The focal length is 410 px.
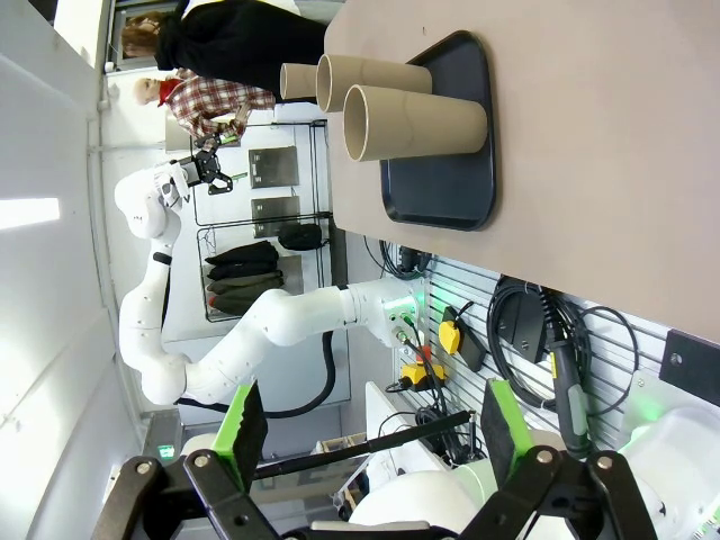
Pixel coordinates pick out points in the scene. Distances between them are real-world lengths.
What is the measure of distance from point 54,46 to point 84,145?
111.6 cm

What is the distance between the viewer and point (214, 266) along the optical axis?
3.856 metres

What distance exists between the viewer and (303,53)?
1642 mm

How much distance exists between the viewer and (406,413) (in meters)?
1.061

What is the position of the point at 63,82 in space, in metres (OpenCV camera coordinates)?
(-2.523, -1.659, 2.468)

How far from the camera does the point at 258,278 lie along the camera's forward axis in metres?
3.913

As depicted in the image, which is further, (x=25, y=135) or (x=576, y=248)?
(x=25, y=135)

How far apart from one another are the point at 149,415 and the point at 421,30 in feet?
15.857

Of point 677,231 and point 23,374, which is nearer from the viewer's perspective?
point 677,231

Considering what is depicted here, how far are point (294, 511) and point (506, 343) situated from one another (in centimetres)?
338.2

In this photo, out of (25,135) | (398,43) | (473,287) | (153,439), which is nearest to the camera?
(398,43)

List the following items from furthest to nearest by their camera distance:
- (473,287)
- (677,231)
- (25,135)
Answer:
1. (25,135)
2. (473,287)
3. (677,231)

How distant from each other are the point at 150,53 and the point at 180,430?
3811 millimetres

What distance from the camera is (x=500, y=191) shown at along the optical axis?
450 mm

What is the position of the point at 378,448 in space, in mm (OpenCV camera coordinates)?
(27, 280, 633)

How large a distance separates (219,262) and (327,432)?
2.525m

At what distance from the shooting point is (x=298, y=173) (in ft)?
13.951

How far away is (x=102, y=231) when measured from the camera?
11.382 feet

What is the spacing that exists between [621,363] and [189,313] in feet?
13.856

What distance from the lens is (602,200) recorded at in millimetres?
312

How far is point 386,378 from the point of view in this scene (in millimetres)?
3385

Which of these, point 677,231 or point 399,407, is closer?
point 677,231

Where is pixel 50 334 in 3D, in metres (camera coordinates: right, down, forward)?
(-2.216, 0.395, 2.261)
